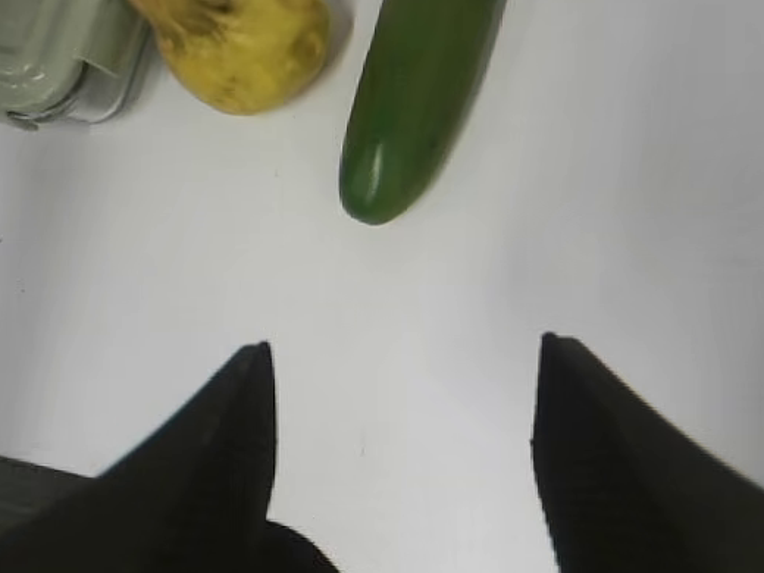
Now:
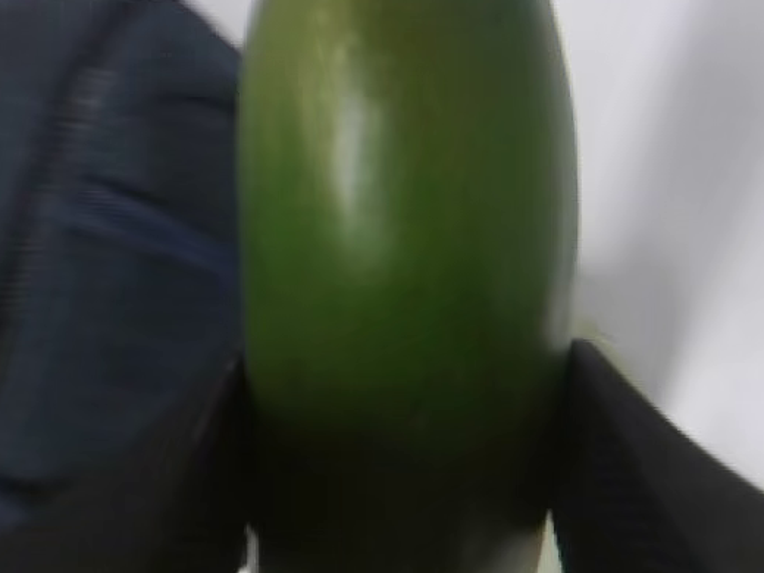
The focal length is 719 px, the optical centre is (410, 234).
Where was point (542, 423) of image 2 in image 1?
on the gripper
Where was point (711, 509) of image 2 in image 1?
on the gripper
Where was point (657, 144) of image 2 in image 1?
out of view
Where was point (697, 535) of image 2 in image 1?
on the gripper
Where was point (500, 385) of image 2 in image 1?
moved
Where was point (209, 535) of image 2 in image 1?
on the gripper
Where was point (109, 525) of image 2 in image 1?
on the gripper
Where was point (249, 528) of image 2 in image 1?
on the gripper
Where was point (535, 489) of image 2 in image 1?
on the gripper
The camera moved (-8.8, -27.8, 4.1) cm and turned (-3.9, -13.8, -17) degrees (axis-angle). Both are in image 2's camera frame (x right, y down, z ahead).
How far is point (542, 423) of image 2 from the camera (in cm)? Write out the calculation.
Match in image 1: it moves with the camera, so can't triangulate
Depth by eye: about 10.1 cm
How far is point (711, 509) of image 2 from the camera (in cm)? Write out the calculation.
Match in image 1: it moves with the camera, so can't triangulate
Depth by eye: about 7.2 cm
